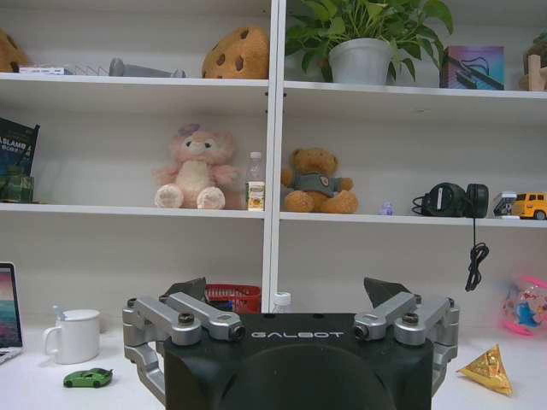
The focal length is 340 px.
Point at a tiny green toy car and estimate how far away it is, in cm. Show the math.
Pixel: (88, 376)
Edges: (64, 378), (112, 378)
Apparent size = 112 − 64 = 48 px
True size ≈ 8.5 cm
Distance = focal length × true size / apparent size = 340 × 8.5 / 48 = 60.2 cm
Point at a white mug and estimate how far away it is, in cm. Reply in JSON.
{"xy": [75, 336], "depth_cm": 71.2}
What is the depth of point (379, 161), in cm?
111.6
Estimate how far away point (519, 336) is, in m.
1.01
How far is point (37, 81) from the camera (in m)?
0.88
